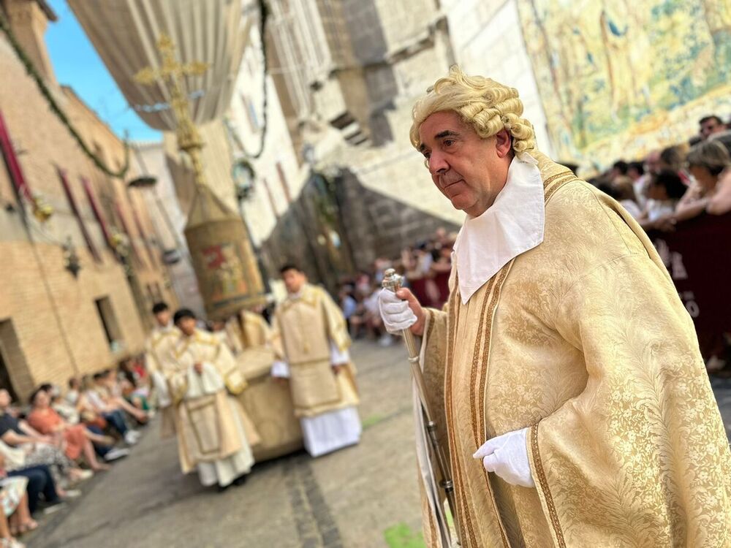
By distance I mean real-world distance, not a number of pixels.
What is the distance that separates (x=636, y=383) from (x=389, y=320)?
88cm

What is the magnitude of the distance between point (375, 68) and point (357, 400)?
1331 cm

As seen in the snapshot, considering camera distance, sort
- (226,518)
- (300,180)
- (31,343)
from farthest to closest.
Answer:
(300,180) → (31,343) → (226,518)

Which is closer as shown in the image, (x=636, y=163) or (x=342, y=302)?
(x=636, y=163)

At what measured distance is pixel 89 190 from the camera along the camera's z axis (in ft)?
57.1

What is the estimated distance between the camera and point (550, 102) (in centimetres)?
977

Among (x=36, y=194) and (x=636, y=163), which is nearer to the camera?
(x=636, y=163)

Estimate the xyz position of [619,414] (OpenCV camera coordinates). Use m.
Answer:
(0.58, 0.32, 1.31)

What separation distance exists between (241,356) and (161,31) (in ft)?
12.7

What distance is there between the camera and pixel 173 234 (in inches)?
1373

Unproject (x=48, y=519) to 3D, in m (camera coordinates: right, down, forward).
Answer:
(-3.50, 2.72, 6.38)

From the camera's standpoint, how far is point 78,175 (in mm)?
17062

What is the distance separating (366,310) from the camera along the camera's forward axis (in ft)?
43.1

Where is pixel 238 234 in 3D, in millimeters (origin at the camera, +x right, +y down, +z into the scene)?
(-1728, -543, 7871)

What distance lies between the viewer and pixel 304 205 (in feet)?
67.7

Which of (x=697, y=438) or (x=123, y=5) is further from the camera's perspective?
(x=123, y=5)

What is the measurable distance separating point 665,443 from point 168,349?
5442mm

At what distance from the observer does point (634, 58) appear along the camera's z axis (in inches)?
304

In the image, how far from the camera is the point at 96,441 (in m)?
8.89

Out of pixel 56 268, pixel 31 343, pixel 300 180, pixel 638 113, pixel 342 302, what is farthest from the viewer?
pixel 300 180

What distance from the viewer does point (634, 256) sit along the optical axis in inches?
54.4

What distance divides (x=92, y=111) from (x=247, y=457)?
21052 mm

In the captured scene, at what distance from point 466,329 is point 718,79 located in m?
6.58
